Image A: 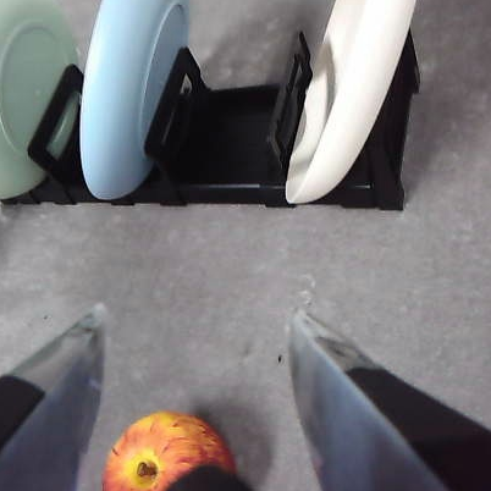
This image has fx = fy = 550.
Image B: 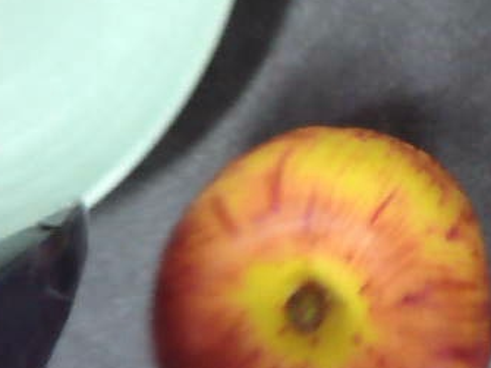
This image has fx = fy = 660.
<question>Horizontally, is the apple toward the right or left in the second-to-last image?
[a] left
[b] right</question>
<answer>a</answer>
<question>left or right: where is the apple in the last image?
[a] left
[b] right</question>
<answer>b</answer>
